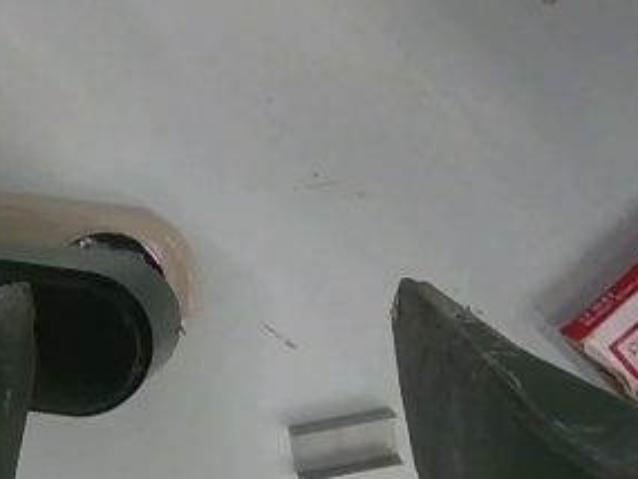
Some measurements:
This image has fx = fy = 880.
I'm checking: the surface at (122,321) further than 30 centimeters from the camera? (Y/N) N.
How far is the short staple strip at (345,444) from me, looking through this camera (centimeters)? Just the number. 22.5
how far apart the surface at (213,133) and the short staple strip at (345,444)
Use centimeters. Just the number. 8.5
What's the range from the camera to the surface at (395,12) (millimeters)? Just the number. 209
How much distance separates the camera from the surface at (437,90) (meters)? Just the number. 0.214
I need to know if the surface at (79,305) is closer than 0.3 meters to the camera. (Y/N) Y.
